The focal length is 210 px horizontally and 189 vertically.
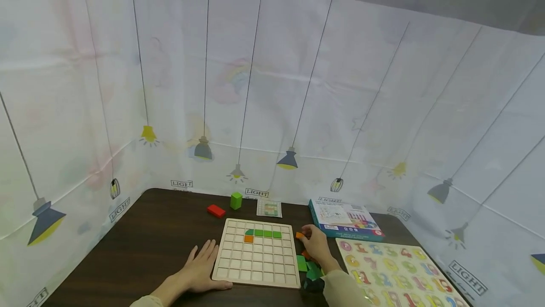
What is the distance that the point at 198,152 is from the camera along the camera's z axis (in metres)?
0.75

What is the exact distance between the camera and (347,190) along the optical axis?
0.80m

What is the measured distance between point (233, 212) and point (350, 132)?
0.51m

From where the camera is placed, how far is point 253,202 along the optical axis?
0.83 meters

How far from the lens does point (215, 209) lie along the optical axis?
2.429 ft

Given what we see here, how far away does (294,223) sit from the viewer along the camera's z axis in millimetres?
736

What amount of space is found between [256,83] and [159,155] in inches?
17.81

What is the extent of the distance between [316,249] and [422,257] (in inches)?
14.71

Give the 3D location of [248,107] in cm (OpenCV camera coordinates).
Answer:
(-5.3, -16.0, 64.7)

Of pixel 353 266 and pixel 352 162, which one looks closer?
pixel 353 266

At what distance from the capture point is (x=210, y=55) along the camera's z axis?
0.58 metres

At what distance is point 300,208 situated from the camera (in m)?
0.83

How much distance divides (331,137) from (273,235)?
0.39 metres

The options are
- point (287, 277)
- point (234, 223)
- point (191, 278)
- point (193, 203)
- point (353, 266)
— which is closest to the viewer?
point (191, 278)

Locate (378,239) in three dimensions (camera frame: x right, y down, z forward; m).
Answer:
(0.378, 0.315, 0.701)

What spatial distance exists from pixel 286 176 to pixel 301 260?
0.30m

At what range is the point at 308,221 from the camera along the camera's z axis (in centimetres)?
75.6

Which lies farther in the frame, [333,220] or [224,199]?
[224,199]

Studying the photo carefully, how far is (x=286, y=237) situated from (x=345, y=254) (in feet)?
0.61

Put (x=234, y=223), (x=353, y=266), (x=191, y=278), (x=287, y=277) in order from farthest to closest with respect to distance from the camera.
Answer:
(x=234, y=223)
(x=353, y=266)
(x=287, y=277)
(x=191, y=278)

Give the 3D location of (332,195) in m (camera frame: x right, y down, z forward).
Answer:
(0.264, 0.180, 0.820)

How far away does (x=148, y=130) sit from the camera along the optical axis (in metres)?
0.70
